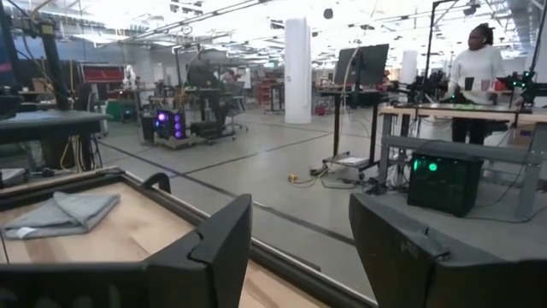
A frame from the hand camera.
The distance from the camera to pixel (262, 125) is 632 cm.
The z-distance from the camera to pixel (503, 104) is 253 cm.
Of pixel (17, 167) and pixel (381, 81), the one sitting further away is pixel (17, 167).
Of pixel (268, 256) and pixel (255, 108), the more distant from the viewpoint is pixel (255, 108).
